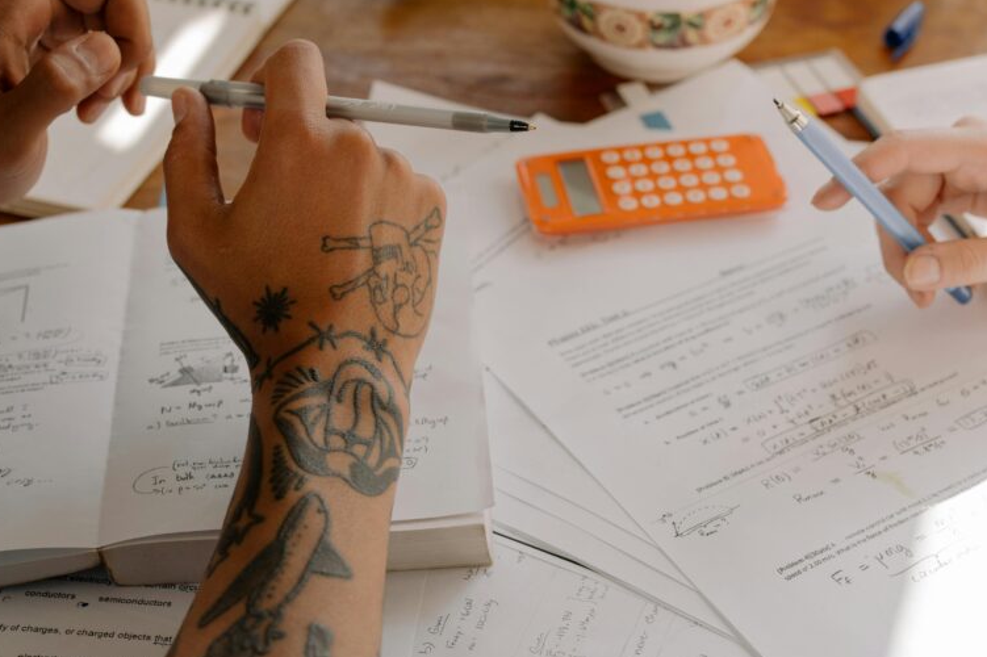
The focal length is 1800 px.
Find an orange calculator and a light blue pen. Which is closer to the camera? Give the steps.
Orange calculator: at (651, 183), depth ≈ 86.1 cm
Light blue pen: at (860, 183), depth ≈ 77.6 cm
Comparison: 77.6 < 86.1
Closer: light blue pen
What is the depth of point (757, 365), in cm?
78.8
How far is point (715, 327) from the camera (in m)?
0.806
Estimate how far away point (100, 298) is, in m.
0.816
